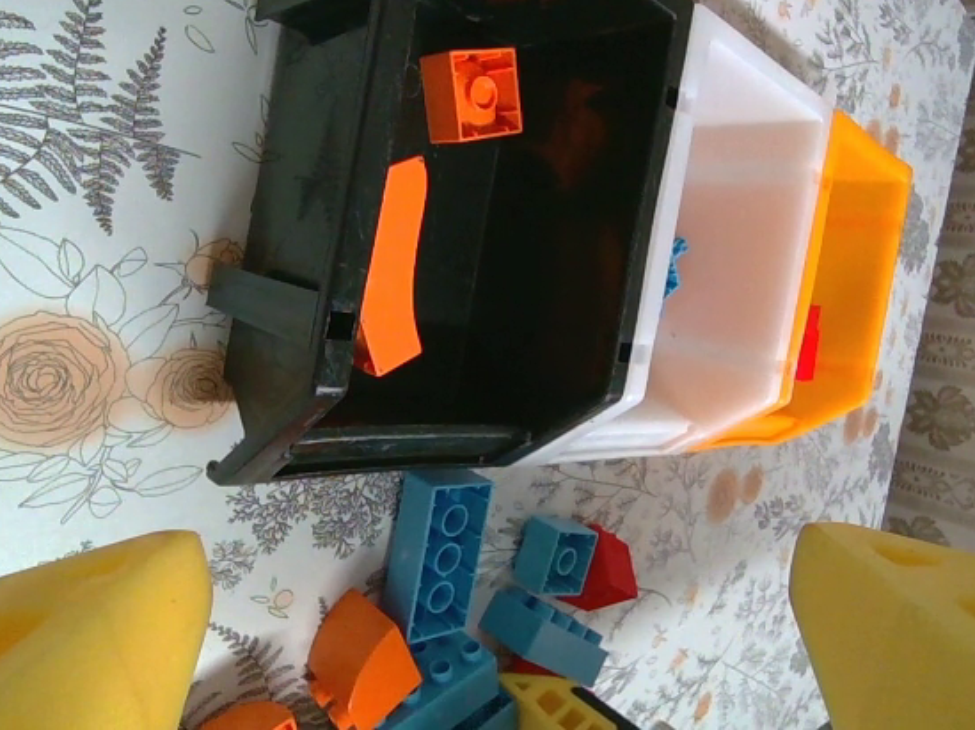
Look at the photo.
For horizontal centring in the image, the black bin seen at (295,233) has to move to the right.
Judged by distance to the camera, the black bin seen at (295,233) versus the yellow-orange bin seen at (855,251) is closer.
To get to the spot where the white bin seen at (748,180) is, the yellow-orange bin seen at (855,251) should go, by the camera's axes, 3.6 in to the left, 1.1 in up and 2.9 in back.
